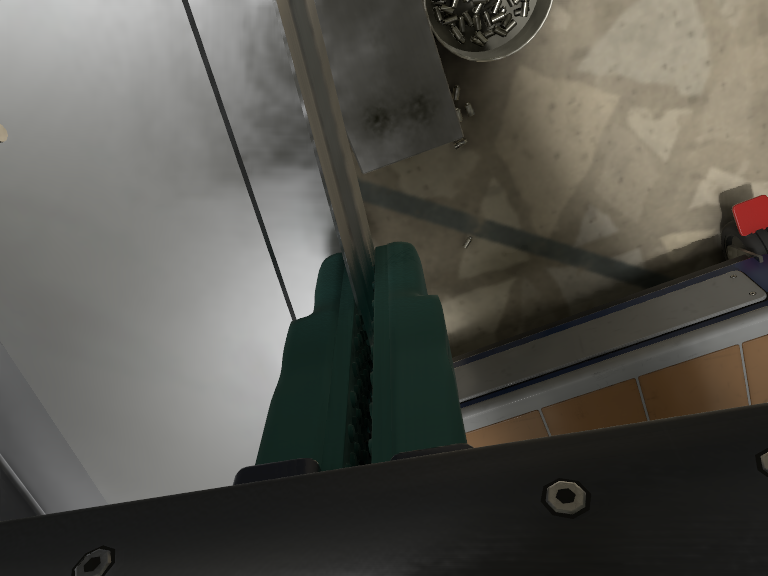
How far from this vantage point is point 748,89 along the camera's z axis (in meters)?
0.532

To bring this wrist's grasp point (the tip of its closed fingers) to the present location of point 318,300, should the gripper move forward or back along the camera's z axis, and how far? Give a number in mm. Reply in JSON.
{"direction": "back", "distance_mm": 23}

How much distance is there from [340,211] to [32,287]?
0.093m

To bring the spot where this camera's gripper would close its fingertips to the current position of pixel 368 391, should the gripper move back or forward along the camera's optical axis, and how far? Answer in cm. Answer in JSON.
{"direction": "back", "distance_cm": 3.6}

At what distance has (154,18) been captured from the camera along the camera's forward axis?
12.3 cm

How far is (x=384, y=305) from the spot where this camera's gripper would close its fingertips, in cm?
3.2

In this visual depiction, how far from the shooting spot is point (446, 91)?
412 millimetres

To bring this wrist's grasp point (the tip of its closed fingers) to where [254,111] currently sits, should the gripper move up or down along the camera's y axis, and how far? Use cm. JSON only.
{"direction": "up", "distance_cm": 3.9}

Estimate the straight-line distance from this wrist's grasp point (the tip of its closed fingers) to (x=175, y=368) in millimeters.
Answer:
67

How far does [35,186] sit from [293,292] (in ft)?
0.224

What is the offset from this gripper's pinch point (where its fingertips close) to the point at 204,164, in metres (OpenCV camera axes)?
(-0.041, -0.028, -0.014)

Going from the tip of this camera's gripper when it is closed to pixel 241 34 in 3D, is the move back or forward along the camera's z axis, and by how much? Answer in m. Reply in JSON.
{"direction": "back", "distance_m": 0.027}

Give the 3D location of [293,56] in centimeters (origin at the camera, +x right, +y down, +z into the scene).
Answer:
(-1.6, -4.1, 10.2)

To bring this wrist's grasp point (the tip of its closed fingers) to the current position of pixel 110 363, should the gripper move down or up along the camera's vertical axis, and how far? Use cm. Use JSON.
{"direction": "down", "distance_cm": 2.4}

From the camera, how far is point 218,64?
128mm

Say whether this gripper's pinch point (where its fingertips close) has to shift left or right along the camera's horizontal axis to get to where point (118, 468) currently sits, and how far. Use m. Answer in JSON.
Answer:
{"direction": "left", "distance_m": 0.085}

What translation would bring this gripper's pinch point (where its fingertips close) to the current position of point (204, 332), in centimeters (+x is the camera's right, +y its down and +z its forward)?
(-4.8, 1.5, 1.0)

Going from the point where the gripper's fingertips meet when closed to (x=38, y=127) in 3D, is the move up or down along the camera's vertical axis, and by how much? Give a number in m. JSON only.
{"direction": "up", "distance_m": 0.035}

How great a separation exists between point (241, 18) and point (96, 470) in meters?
0.150

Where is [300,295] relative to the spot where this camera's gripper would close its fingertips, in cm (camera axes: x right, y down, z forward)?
(-2.1, 0.4, 0.6)
